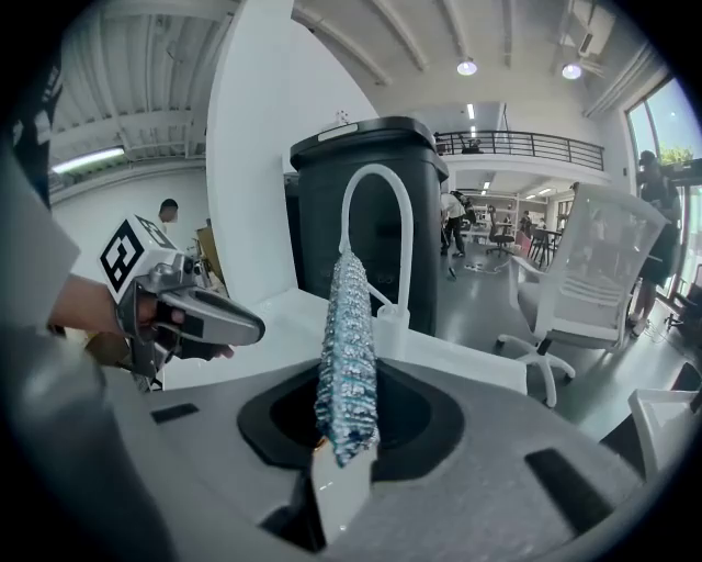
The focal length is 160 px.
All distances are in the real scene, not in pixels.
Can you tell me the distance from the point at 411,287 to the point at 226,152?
0.72 m

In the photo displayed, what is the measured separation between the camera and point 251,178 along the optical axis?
0.43 m

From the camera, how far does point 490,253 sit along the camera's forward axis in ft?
10.14

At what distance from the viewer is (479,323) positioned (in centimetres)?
141.7

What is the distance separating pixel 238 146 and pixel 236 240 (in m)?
0.30

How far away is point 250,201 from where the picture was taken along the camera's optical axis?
1.478 ft

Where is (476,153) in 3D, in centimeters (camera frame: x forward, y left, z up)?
(366.4, -375.5, 378.0)

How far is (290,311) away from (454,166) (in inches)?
239.01

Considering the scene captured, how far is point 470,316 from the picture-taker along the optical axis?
1521mm

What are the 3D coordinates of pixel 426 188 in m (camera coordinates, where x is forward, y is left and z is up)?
(0.443, -0.217, 0.266)

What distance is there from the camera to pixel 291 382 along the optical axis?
0.222ft

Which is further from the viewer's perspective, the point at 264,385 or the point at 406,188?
the point at 406,188

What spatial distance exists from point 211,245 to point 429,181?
5.624 feet

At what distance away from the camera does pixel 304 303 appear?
530 millimetres

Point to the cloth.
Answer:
(348, 341)

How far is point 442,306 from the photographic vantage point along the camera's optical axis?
173.0 centimetres

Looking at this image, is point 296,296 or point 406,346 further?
point 296,296
